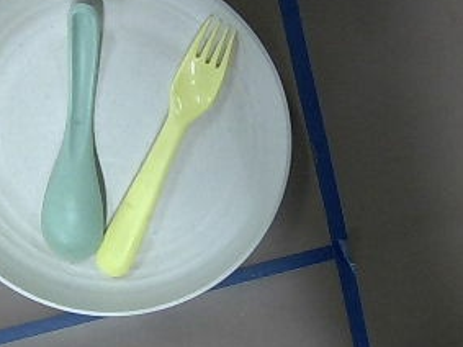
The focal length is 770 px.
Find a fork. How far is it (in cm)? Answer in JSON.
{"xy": [206, 59], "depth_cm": 41.3}
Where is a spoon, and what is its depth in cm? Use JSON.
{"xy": [72, 202], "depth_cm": 42.8}
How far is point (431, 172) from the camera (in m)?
0.448
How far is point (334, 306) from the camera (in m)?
0.477
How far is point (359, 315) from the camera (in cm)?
47.9
